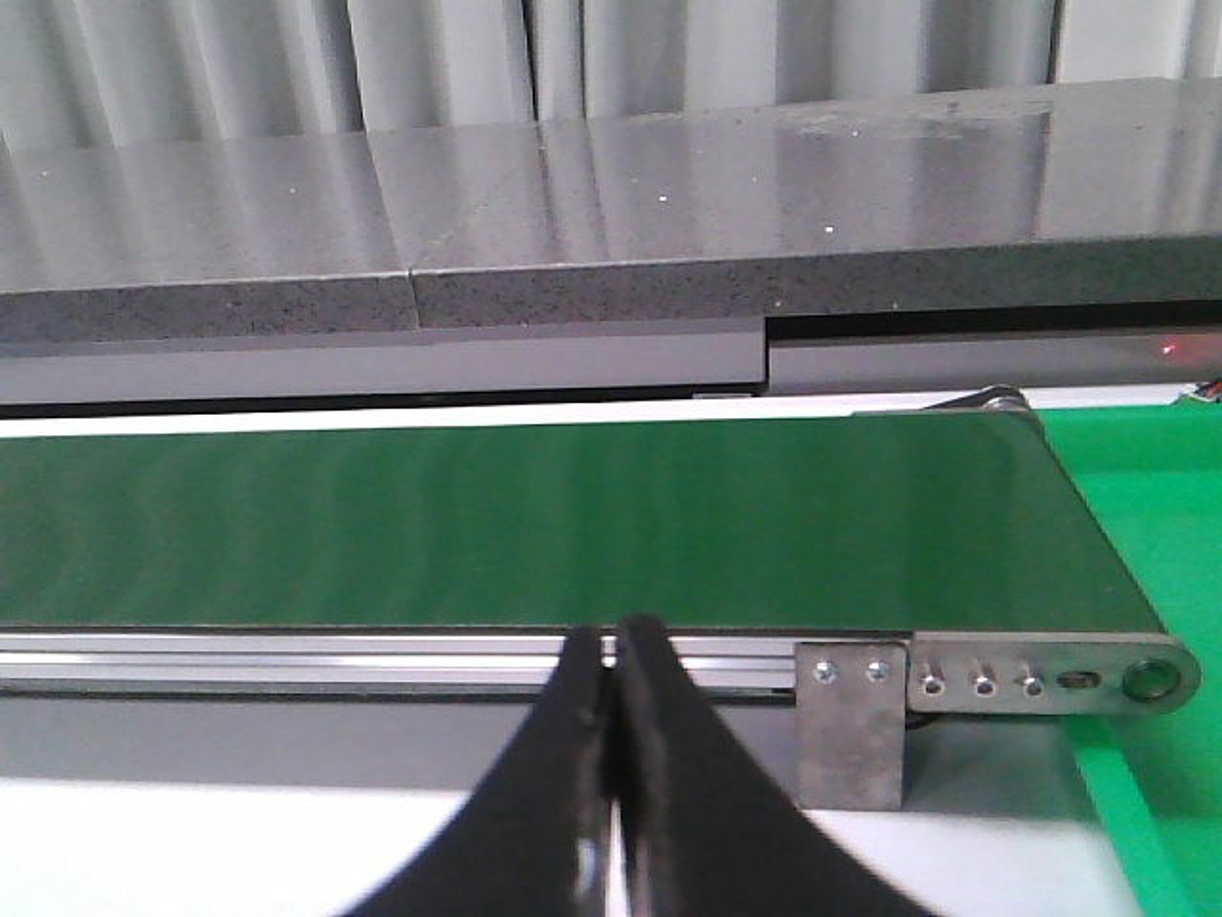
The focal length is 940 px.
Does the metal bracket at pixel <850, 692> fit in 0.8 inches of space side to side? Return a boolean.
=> false
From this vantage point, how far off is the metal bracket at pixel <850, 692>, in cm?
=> 29.5 centimeters or so.
